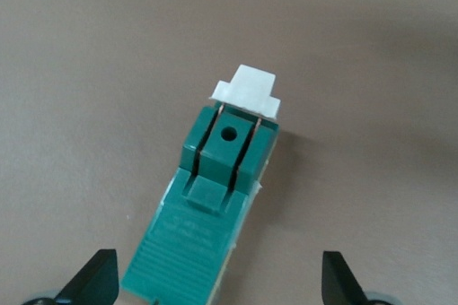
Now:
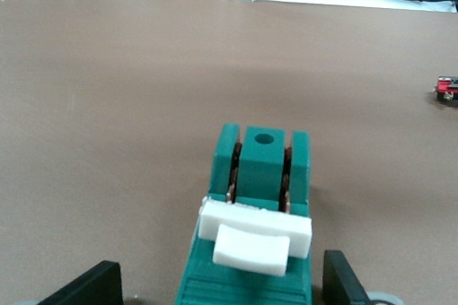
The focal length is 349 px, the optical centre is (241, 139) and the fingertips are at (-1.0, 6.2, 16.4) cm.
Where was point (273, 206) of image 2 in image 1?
[223, 189]
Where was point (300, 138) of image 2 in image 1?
[260, 138]
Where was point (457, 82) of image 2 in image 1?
out of view
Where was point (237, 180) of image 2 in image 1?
[199, 167]
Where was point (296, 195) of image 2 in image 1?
[241, 188]
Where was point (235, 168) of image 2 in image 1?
[197, 159]
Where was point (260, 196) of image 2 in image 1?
[215, 180]
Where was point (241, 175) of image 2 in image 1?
[201, 165]
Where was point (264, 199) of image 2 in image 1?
[217, 183]
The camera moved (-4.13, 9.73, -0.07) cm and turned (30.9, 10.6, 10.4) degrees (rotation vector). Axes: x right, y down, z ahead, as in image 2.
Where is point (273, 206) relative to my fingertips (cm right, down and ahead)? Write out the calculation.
Match in image 1: (223, 189)
Lens distortion: small
Without the rotation = (223, 189) rotated by (-30.9, -10.6, -10.4) degrees = (174, 438)
Shift in y = 438 - 206 = 232 px
Pixels from centre = 438 - 139 = 299 px
Depth = (focal length × move down - pixels from centre × move ahead) / shift = (349 × 9.73 - 299 × (-0.07)) / 232 = (3395.77 - (-20.93)) / 232 = 3416.7 / 232 = 14.7 cm
Right of the camera = (x - centre x) × depth / focal length = (273 - 241) × 14.7 / 349 = 1.3 cm
Down from the camera = (y - centre y) × depth / focal length = (206 - 139) × 14.7 / 349 = 2.8 cm
Offset = (right, down, depth) - fingertips = (1.3, 2.8, 14.7) - (-1.0, 6.2, 16.4) = (2.3, -3.4, -1.7) cm
Between the fingers? no
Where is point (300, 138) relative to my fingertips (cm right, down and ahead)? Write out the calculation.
Match in image 1: (260, 138)
Lens distortion: small
Without the rotation = (260, 138) rotated by (-30.9, -10.6, -10.4) degrees = (211, 349)
Shift in y = 349 - 138 = 211 px
Pixels from centre = 349 - 139 = 210 px
Depth = (focal length × move down - pixels from centre × move ahead) / shift = (349 × 9.73 - 210 × (-0.07)) / 211 = (3395.77 - (-14.7)) / 211 = 3410.47 / 211 = 16.2 cm
Right of the camera = (x - centre x) × depth / focal length = (300 - 241) × 16.2 / 349 = 2.7 cm
Down from the camera = (y - centre y) × depth / focal length = (138 - 139) × 16.2 / 349 = 0.0 cm
Offset = (right, down, depth) - fingertips = (2.7, 0.0, 16.2) - (-1.0, 6.2, 16.4) = (3.7, -6.2, -0.2) cm
Between the fingers? no
